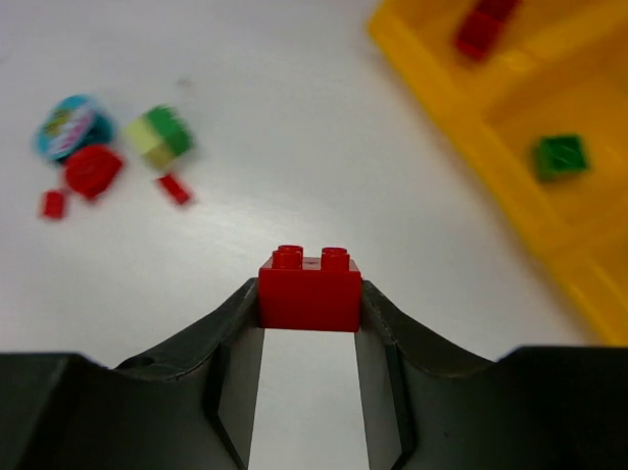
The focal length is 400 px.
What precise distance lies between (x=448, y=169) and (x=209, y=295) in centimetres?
21.8

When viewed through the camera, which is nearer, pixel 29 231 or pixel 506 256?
pixel 506 256

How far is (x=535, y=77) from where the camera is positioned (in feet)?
0.924

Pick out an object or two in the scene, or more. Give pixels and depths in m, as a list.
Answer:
- red lego [309, 290]: 0.125 m
- green lego [559, 157]: 0.310 m

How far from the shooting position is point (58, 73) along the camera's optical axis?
14.94 inches

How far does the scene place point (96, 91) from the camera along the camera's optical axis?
0.372m

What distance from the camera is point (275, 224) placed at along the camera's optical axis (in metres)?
0.327

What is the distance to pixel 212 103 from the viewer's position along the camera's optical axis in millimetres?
361

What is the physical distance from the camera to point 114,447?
0.045 meters

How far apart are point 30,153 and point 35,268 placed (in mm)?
110

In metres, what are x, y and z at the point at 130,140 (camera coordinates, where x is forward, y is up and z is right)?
(0.320, 0.077, -0.148)

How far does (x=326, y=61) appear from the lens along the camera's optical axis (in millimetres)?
367

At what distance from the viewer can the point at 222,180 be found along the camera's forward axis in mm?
340

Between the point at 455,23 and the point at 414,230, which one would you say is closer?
the point at 414,230

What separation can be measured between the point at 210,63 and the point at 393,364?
0.368 metres

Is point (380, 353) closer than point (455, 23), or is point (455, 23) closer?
point (380, 353)

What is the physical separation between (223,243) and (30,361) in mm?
295

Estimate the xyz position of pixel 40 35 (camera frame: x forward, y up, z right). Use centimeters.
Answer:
(39.4, 20.1, -27.5)
